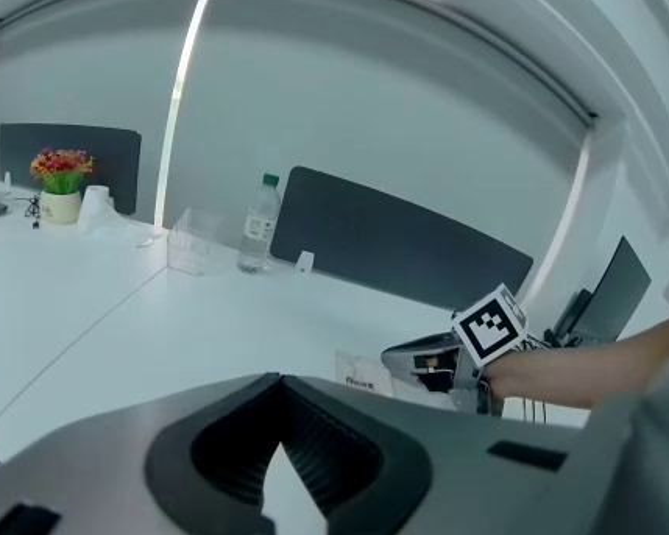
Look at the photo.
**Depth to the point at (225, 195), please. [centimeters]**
79 centimeters

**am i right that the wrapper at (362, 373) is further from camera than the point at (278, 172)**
no

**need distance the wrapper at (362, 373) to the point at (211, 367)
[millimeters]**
224 millimeters

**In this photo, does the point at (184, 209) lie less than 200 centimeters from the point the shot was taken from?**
yes

